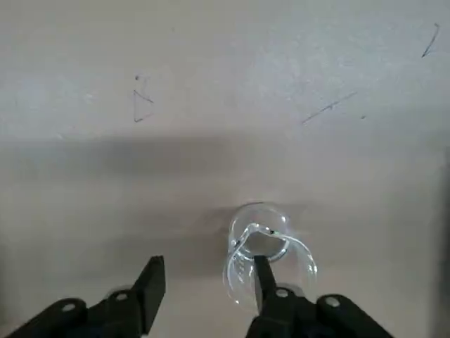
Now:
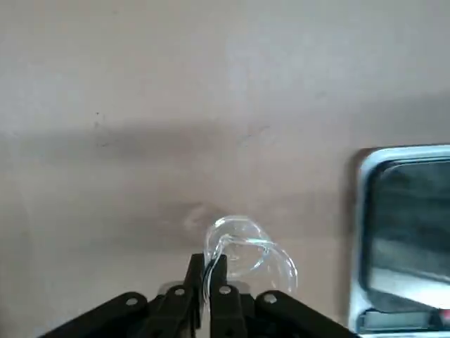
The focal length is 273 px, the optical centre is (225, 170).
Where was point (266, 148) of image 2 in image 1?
[354, 124]
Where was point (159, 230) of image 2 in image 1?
[211, 229]
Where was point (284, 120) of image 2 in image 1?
[378, 87]
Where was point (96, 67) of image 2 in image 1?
[142, 19]
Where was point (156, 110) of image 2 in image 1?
[214, 74]
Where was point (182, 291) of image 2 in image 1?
on the gripper
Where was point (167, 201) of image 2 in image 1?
[223, 191]
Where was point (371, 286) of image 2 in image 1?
out of view
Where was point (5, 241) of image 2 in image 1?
[24, 238]
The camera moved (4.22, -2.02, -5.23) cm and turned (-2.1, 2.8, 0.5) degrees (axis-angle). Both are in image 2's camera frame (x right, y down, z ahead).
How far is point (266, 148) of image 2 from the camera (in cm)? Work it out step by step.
Same point in image 1: (354, 124)
Lens distortion: small
With the camera's turn undone = (354, 124) rotated by (2.1, -2.8, -0.5) degrees = (338, 114)
Disparity in x = 338 - 266 = 72 px
Pixels from centre = 338 - 225 = 113 px
Depth = (focal length * move right - pixels from centre * move ahead) / disparity = (273 * 4.22 - 113 * (-5.23)) / 72 = (1152.06 - (-590.99)) / 72 = 1743.05 / 72 = 24.2 cm
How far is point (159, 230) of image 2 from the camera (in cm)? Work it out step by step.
Same point in image 1: (211, 229)
Lens distortion: small
With the camera's turn undone = (211, 229) rotated by (2.1, -2.8, -0.5) degrees = (198, 219)
Disparity in x = 198 - 159 = 39 px
Pixels from centre = 198 - 225 = -27 px
Depth = (focal length * move right - pixels from centre * move ahead) / disparity = (273 * 4.22 - (-27) * (-5.23)) / 39 = (1152.06 - 141.21) / 39 = 1010.85 / 39 = 25.9 cm
